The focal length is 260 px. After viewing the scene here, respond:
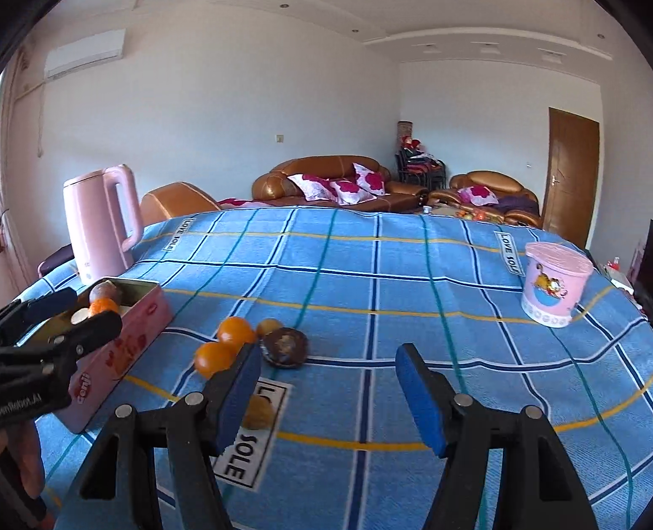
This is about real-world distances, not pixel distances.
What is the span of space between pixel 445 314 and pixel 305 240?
0.789ft

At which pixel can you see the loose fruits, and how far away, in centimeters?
(285, 346), 20.5 centimeters

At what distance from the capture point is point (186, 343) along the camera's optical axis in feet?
0.75

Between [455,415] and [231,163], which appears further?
[231,163]

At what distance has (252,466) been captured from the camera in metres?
0.12

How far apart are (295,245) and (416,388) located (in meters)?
0.34

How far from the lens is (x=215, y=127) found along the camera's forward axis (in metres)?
2.08

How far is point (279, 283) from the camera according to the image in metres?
0.34

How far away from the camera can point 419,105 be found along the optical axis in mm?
3618

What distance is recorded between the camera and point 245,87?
2.12 m

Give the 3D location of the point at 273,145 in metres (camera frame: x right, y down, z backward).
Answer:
(-0.579, -1.321, -2.587)

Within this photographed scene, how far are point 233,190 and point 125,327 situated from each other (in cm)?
250.1

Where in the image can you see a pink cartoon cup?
(554, 285)

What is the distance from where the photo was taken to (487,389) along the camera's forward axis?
161 mm

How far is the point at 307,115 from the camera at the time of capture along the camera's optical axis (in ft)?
9.02

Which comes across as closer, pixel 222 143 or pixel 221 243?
pixel 221 243

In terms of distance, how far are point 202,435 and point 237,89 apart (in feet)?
9.39

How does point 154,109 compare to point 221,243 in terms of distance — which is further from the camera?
point 154,109

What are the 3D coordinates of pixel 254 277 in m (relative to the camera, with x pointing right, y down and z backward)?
(-0.100, 0.017, -0.350)
